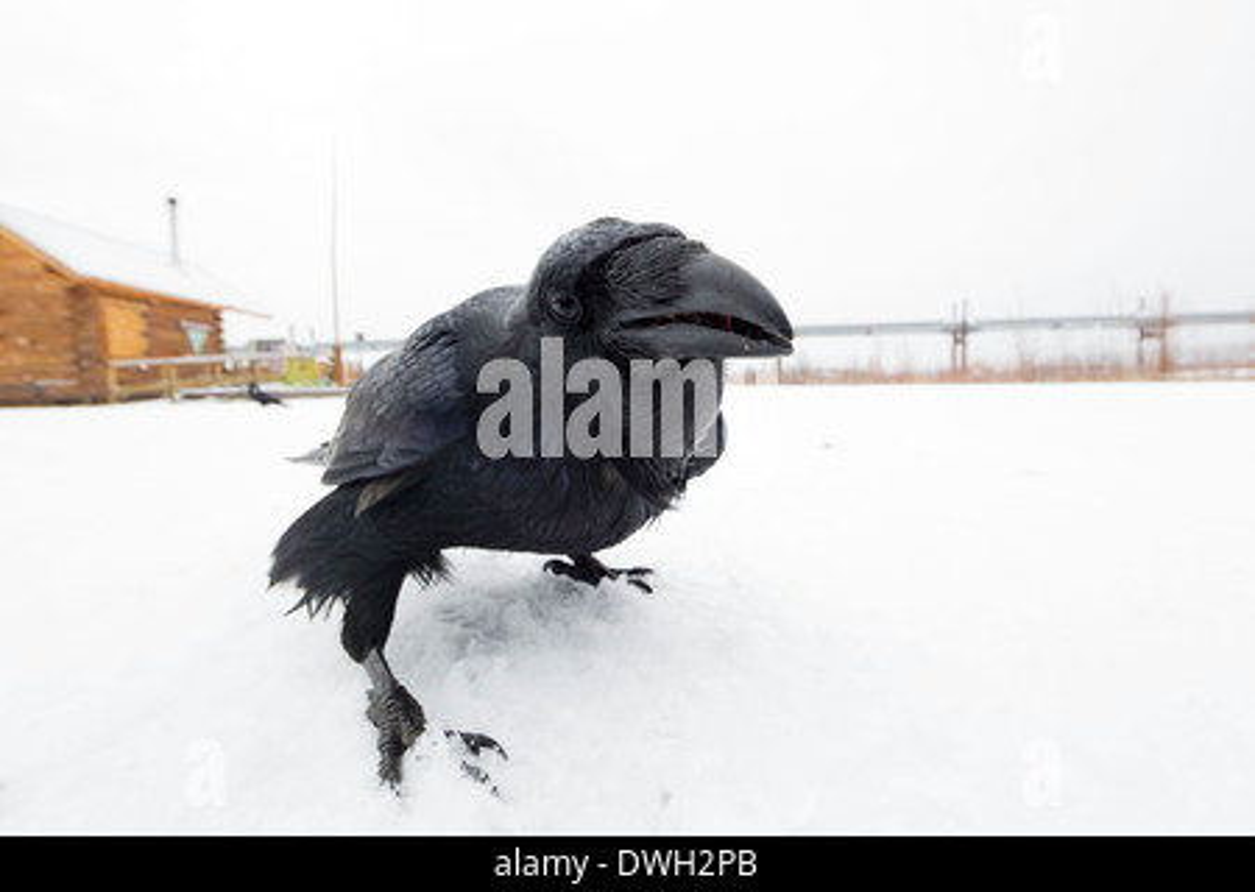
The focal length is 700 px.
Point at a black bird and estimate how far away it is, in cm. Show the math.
Position in the image: (511, 497)
Opposite edges: (294, 609), (718, 257)
Size in the image = √((718 − 294)² + (609 − 257)²) = 551 px
Actual size ≈ 34.0 cm
Distance from the camera = focal length × actual size / size in the image = 700 × 34.0 / 551 = 43.2 cm
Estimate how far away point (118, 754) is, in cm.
37.6
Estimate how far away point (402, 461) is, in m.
0.427
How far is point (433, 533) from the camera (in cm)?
44.2
